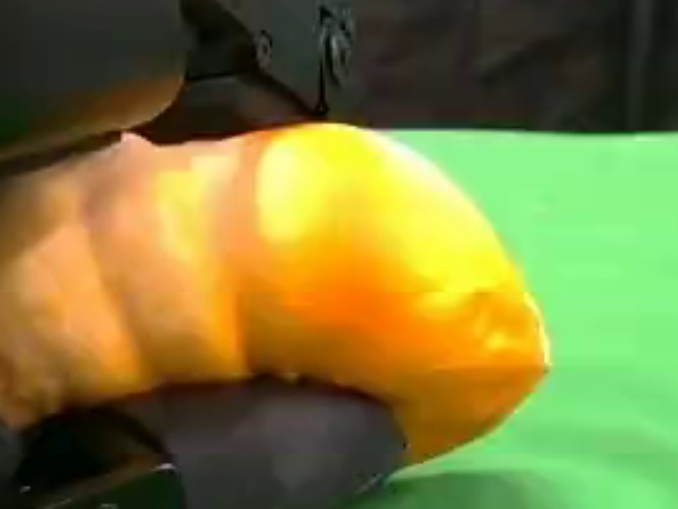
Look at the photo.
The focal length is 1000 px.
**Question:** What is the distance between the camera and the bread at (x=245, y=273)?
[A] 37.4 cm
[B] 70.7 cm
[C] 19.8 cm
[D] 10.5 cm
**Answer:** [D]

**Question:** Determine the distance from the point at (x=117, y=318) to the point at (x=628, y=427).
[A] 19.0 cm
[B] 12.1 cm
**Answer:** [B]

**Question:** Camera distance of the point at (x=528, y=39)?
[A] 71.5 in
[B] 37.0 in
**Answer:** [B]

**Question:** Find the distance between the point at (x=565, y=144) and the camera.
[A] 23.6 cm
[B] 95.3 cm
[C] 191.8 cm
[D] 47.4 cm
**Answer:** [D]

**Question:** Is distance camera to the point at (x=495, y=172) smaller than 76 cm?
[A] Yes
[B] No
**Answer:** [A]

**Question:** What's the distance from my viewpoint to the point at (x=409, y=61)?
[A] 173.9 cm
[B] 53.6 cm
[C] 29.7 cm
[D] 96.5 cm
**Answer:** [D]

